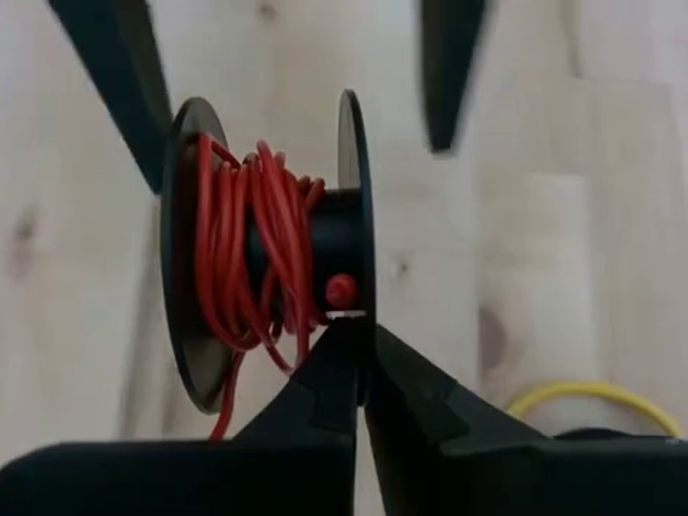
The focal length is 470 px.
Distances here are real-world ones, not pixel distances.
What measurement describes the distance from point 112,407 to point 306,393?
12.8 cm

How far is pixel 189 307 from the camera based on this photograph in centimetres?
9.0

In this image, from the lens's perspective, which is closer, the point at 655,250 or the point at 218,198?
the point at 218,198

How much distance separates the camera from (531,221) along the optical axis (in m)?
0.19

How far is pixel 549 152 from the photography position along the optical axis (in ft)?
0.65

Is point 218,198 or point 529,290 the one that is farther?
point 529,290

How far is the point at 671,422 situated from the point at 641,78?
14.3cm

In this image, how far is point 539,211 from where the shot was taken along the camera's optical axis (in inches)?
7.53

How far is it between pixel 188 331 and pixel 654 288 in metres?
0.18

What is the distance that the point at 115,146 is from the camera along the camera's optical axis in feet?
0.62

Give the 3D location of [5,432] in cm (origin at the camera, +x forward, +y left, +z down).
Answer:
(15.9, 12.4, 6.3)

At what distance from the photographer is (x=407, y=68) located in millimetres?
205

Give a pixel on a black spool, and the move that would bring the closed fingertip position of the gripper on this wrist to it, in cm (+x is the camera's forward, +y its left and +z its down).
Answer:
(341, 237), offset (-1.4, 0.4, -2.3)

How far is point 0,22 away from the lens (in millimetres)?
201

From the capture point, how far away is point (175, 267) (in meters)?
0.09

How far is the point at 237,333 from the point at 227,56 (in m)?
0.15

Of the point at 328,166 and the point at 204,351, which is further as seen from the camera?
the point at 328,166

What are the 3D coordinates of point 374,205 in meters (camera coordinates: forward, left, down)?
(0.188, -0.012, -0.021)
